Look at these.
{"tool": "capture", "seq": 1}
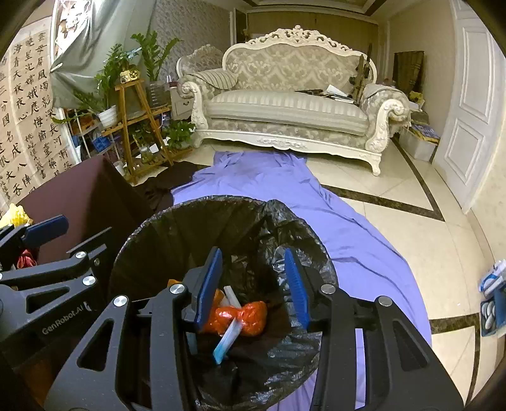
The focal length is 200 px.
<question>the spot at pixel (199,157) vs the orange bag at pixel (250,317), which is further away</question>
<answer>spot at pixel (199,157)</answer>
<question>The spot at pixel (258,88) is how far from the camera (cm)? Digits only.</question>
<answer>173</answer>
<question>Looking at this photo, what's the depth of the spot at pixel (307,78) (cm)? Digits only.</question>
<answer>154</answer>
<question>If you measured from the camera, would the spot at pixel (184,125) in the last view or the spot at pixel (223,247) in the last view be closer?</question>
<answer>spot at pixel (223,247) in the last view</answer>
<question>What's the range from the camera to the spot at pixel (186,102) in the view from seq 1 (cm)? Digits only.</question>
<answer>228</answer>
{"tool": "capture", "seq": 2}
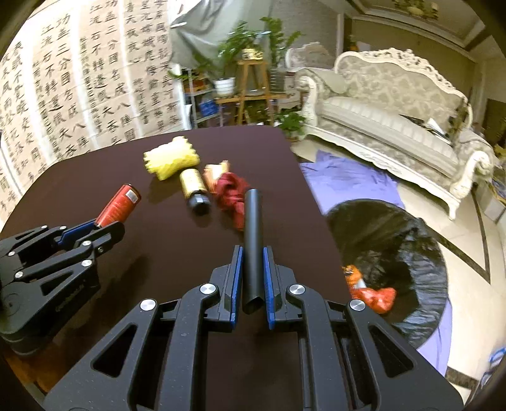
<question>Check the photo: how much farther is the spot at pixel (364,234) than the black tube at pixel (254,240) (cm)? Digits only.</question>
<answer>23</answer>
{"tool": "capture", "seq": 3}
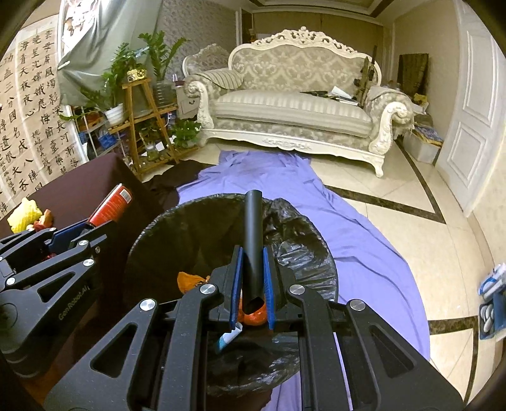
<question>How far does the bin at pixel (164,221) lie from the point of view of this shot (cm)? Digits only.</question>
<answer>27</answer>
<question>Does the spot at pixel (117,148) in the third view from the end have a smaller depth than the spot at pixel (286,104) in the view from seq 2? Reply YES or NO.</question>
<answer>YES.</answer>
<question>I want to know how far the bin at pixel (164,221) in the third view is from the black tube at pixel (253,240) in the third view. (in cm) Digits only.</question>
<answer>20</answer>
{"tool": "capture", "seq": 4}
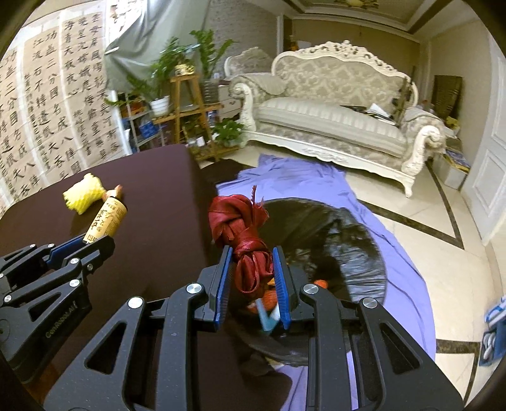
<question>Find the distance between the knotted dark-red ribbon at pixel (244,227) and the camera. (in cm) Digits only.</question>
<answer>12</answer>
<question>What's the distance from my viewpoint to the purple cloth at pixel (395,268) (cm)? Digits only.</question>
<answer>78</answer>
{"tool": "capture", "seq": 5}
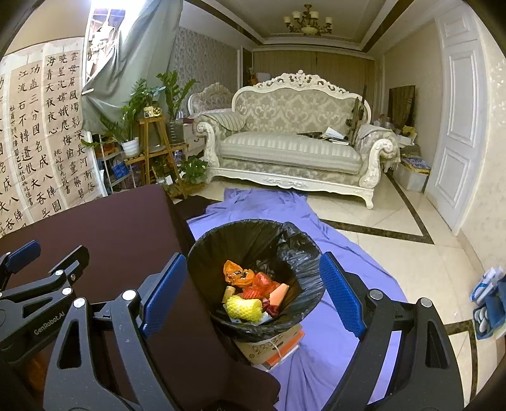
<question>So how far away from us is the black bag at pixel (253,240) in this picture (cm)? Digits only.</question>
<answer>47</answer>
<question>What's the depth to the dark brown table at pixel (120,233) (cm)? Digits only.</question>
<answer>31</answer>
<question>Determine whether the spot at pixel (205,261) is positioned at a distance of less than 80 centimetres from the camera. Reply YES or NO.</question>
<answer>YES.</answer>
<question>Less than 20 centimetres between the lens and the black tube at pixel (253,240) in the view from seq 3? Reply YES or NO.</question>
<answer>YES.</answer>
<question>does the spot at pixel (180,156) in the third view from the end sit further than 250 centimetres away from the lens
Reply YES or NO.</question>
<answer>NO.</answer>
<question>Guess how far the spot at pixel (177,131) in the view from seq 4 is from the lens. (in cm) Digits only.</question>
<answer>129</answer>
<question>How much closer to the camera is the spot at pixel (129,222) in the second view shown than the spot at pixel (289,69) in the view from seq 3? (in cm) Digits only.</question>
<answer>136</answer>
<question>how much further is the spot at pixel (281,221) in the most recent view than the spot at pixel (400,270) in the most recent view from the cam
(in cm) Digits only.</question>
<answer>47</answer>
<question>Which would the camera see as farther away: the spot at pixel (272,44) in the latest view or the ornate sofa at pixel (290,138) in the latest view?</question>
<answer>spot at pixel (272,44) in the latest view</answer>
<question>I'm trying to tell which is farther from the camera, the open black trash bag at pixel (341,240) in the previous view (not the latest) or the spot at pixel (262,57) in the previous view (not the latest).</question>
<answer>spot at pixel (262,57) in the previous view (not the latest)</answer>
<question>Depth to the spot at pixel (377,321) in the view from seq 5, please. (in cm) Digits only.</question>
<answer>5</answer>
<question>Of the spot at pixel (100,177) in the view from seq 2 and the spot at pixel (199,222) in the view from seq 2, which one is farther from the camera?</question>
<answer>spot at pixel (100,177) in the view from seq 2</answer>
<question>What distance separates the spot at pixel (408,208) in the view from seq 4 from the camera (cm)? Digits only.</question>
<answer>114</answer>
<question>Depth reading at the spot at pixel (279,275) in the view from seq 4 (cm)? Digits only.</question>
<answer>9</answer>
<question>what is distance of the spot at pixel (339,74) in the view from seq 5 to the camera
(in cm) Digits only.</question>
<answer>401</answer>
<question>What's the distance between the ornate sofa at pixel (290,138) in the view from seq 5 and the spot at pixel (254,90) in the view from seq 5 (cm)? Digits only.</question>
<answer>100</answer>
